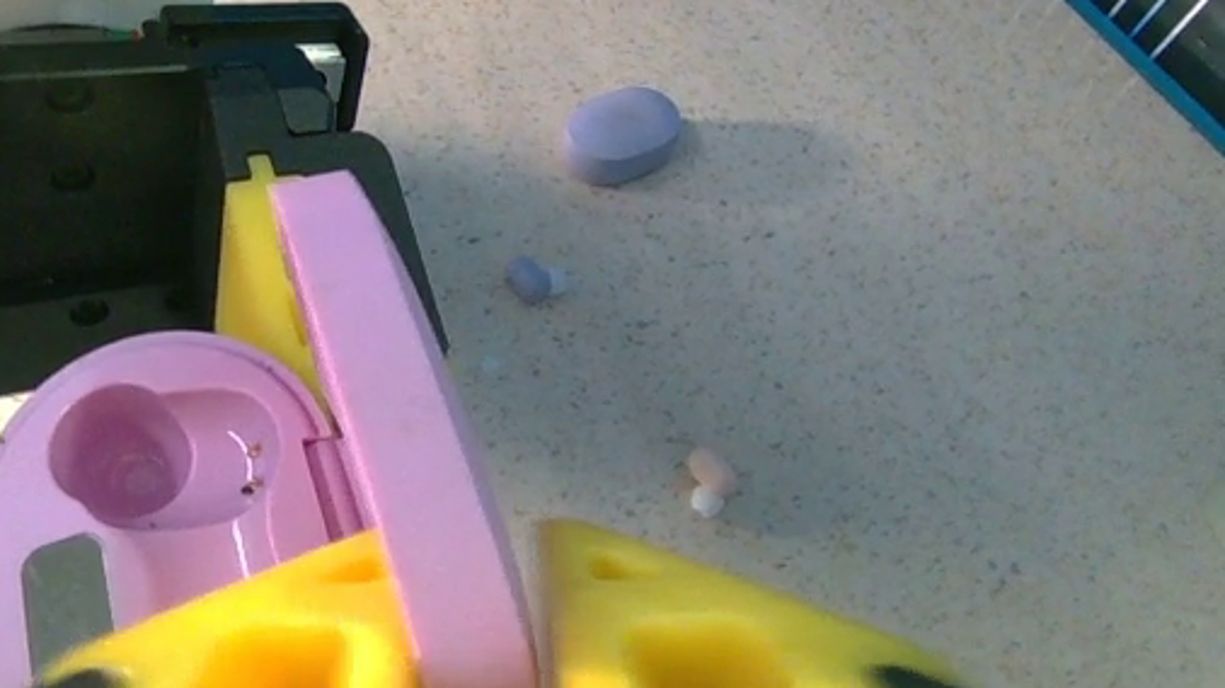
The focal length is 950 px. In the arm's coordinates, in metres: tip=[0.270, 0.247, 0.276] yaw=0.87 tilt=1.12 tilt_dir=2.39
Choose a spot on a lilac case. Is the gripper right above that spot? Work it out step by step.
Lilac case: at (623, 134)
Going straight down, the gripper lands at: (487, 570)
Offset right in the image ≈ 0.090 m
Offset up in the image ≈ 0.278 m
Image right, in the arm's axes = (cos(yaw), sin(yaw)) = (cos(0.87), sin(0.87)) = (0.645, 0.764)
Image up, in the arm's axes = (-sin(yaw), cos(yaw)) = (-0.764, 0.645)
Move = offset right × image right + offset up × image up = 0.090 × (0.645, 0.764) + 0.278 × (-0.764, 0.645) = (-0.154, 0.248) m
Goal = tip + move = (0.270, 0.247) + (-0.154, 0.248) = (0.116, 0.495) m
Length of the move = √((-0.154)² + 0.248²) = 0.292 m
Lined up (within 0.02 m)? 0.292 ≥ 0.02, so no
